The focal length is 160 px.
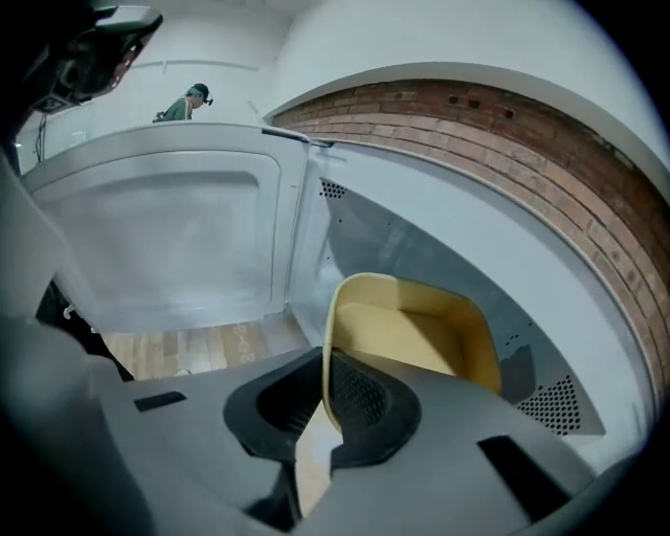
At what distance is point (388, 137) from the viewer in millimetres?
534

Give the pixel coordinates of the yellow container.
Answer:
[414,335]

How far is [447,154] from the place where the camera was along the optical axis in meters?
0.383

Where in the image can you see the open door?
[168, 230]

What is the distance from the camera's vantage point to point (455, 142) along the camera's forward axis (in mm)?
350

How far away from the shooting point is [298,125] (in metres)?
1.084

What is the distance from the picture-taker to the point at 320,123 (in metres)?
0.856

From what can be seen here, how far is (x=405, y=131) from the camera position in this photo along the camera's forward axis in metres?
0.471

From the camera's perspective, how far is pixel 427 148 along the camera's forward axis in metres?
0.428
